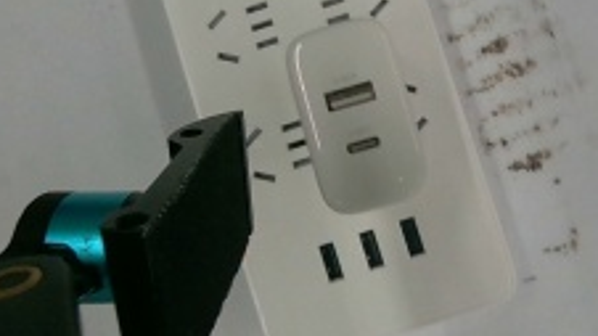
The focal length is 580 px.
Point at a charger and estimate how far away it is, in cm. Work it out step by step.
Location: (358, 130)
Endpoints: (331, 24), (381, 208)
Size in pixels = sqrt((381 - 331)^2 + (208 - 24)^2) = 191 px
Physical size ≈ 6.3 cm
Distance = focal length * physical size / size in pixels = 580 * 6.3 / 191 = 19.1 cm
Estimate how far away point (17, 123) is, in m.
0.228
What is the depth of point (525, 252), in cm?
21.2
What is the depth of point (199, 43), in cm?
19.6
